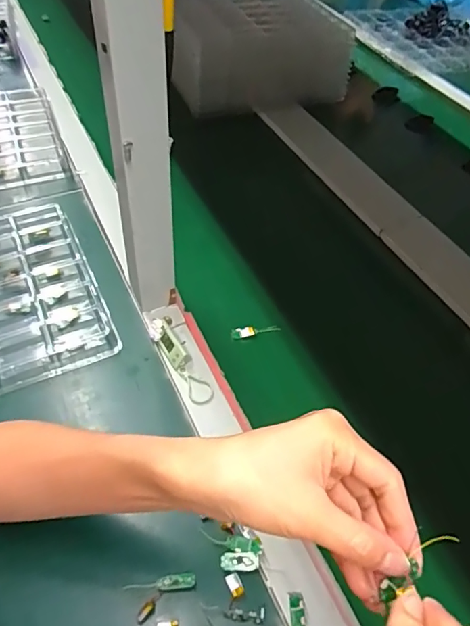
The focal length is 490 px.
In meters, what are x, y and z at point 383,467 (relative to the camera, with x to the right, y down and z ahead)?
(0.077, 0.079, 0.258)

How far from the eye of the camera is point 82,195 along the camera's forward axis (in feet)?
2.213

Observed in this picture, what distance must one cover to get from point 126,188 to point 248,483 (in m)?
0.280

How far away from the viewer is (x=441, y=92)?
0.937 m

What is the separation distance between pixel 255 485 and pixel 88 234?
0.484 metres

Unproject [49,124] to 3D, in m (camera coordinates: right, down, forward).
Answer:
(-0.284, -0.293, 0.745)

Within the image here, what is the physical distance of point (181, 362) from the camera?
1.644 ft

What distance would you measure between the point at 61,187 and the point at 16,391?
327 millimetres

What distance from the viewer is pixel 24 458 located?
0.327 m

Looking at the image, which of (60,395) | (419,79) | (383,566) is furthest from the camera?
(419,79)

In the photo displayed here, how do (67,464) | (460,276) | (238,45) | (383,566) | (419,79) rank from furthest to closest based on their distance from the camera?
1. (419,79)
2. (238,45)
3. (460,276)
4. (67,464)
5. (383,566)

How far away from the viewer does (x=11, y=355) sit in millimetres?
505

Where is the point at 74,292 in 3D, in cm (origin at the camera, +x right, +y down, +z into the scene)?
(-17.7, -2.5, 54.6)

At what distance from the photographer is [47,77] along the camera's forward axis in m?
0.875

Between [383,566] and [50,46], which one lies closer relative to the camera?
[383,566]

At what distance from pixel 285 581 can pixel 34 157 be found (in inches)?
24.16

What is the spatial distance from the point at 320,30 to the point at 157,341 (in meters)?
0.615

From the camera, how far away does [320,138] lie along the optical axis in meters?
0.783

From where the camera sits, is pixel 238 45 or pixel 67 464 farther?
pixel 238 45

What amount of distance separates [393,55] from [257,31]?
0.402 m

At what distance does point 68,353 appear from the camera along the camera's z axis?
503 mm

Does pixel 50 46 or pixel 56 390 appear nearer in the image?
pixel 56 390

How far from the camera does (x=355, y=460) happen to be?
10.19 inches
